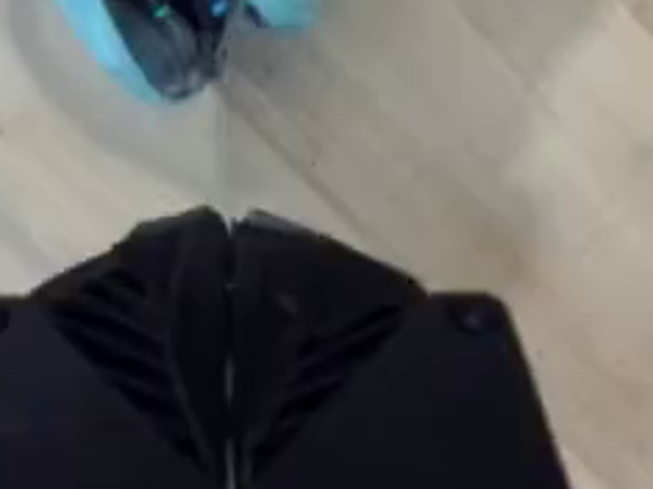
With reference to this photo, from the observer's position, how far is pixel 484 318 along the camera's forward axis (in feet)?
0.495

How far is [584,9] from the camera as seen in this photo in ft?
1.266

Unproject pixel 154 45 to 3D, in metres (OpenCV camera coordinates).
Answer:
(-0.056, -0.064, 0.322)

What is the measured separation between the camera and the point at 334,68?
1.279 ft

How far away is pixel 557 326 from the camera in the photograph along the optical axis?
17.62 inches

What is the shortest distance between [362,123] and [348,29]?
39 mm

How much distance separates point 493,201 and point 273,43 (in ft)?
0.363

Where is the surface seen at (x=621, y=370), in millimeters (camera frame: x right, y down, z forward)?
(125, 54, 459)

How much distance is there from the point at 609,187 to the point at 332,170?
0.111 m

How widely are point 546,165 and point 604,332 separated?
3.26 inches

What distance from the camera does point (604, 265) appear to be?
43.6cm

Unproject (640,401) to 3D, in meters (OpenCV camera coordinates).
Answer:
(0.135, 0.068, 0.467)

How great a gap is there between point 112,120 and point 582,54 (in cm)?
18.2

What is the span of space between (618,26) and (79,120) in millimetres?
209

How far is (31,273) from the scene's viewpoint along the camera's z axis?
42.2cm

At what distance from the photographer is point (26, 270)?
421 mm

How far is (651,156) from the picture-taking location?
41.5 cm

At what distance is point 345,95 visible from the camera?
0.395 m
